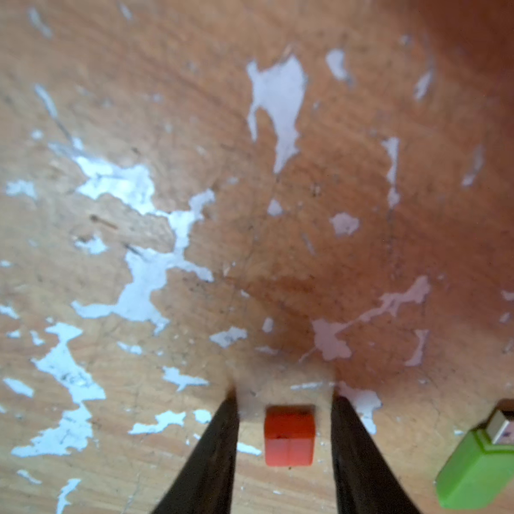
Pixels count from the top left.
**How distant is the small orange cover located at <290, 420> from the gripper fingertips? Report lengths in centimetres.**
0.4

